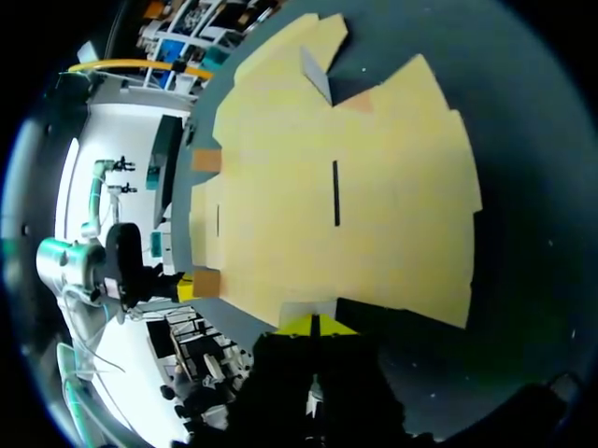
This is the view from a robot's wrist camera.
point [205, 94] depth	42.1 cm
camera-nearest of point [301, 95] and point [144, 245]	point [301, 95]
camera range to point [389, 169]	9.9 cm
